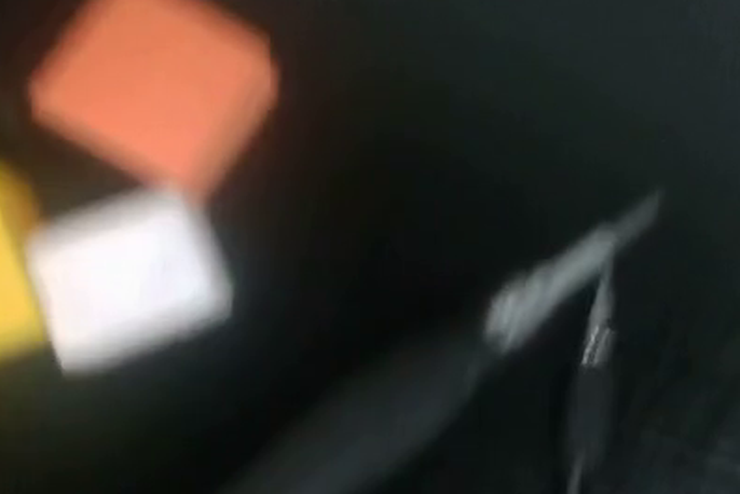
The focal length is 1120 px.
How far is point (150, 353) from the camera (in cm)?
24.0
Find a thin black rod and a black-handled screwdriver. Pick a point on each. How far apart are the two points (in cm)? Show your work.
Thin black rod: pixel (580, 407), depth ≈ 25.3 cm
Black-handled screwdriver: pixel (349, 440), depth ≈ 23.1 cm
Difference across the image ≈ 5.0 cm
Depth difference = 25.3 − 23.1 = 2.2 cm
Straight-line distance = √(difference across the image² + depth difference²) = √(5.0² + 2.2²) = 5.5 cm
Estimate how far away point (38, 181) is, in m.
0.24
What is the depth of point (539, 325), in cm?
25.4
